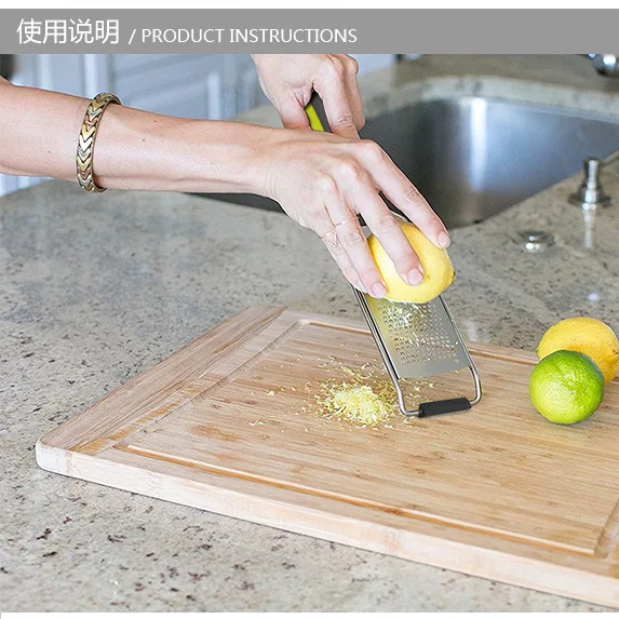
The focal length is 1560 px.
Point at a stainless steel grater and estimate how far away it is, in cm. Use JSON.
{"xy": [409, 330], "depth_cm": 121.9}
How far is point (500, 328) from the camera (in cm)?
136.6
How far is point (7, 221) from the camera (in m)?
1.59
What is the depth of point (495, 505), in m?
1.05
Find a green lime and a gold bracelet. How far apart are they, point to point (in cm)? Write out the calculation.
Green lime: pixel (566, 387), depth ~ 113.2 cm
Gold bracelet: pixel (90, 140), depth ~ 117.0 cm
Gap across the image ~ 39.7 cm
Depth gap = 117.0 - 113.2 = 3.8 cm
Total distance = sqrt(gap across the image**2 + depth gap**2) = sqrt(39.7**2 + 3.8**2) = 39.9 cm
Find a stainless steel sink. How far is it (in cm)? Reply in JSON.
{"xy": [482, 151], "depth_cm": 209.2}
